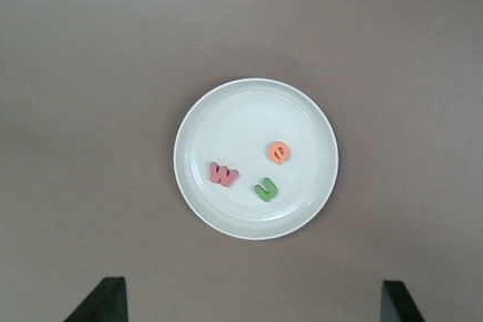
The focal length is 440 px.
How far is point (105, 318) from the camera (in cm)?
13.2
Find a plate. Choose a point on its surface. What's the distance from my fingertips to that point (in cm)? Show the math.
Where the fingertips would meet: pixel (257, 290), depth: about 16.4 cm
Plate: pixel (234, 130), depth: about 54.0 cm
Ahead = object depth - fingertip depth = 54.0 - 16.4 = 37.6 cm
Right of the fingertips: about -5.3 cm
Down from the fingertips: about -6.1 cm
Total distance = sqrt(ahead^2 + right^2 + down^2) = sqrt(37.6^2 + (-5.3)^2 + (-6.1)^2) = 38.5 cm
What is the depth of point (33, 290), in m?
0.575
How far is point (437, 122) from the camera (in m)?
0.543
